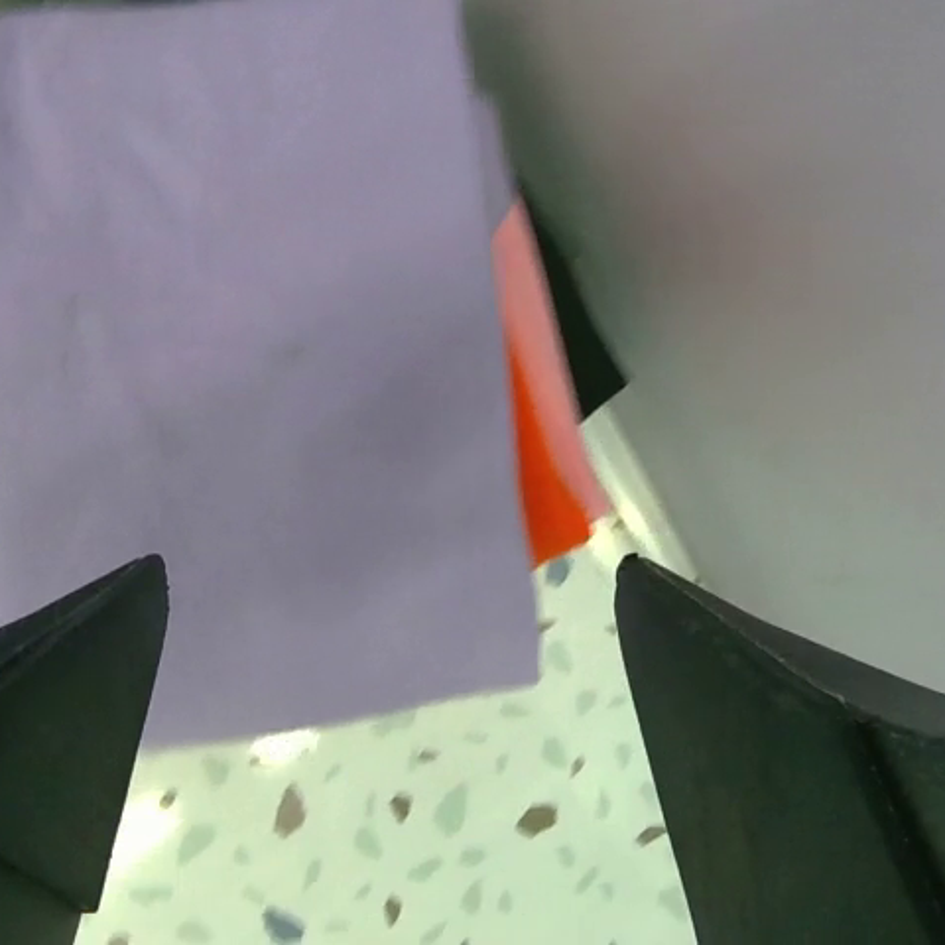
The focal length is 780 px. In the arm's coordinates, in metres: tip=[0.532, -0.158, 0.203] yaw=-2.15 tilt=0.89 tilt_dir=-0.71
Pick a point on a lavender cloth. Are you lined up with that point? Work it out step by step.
Lavender cloth: at (115, 286)
Spot straight below the gripper: (344, 543)
Offset right in the picture ≈ -0.069 m
Offset up in the picture ≈ 0.078 m
Picture right, in the arm's axes = (cos(yaw), sin(yaw)) = (cos(-2.15), sin(-2.15)) = (-0.547, -0.837)
Picture up, in the arm's axes = (-sin(yaw), cos(yaw)) = (0.837, -0.547)
Move = offset right * picture right + offset up * picture up = -0.069 * (-0.547, -0.837) + 0.078 * (0.837, -0.547) = (0.103, 0.015) m
New position = tip + move = (0.532, -0.158) + (0.103, 0.015) = (0.635, -0.143) m
Distance to move = sqrt(0.103^2 + 0.015^2) = 0.104 m
Lined up (within 0.02 m)? 0.104 >= 0.02, so no
